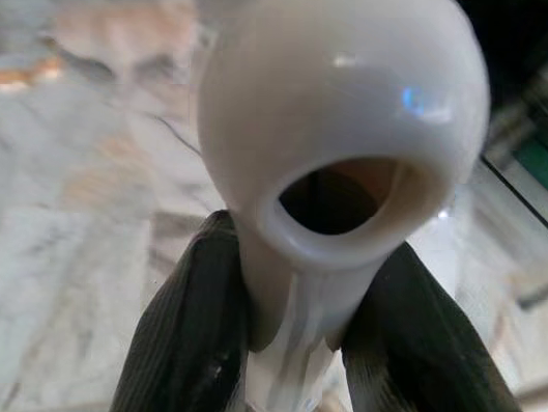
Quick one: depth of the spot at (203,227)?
8.2 cm

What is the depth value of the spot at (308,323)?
6.9 cm

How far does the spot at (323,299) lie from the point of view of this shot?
6.5 cm

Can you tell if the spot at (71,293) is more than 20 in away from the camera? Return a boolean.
True

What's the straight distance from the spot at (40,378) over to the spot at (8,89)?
70.1 cm

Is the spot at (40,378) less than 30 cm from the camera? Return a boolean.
False

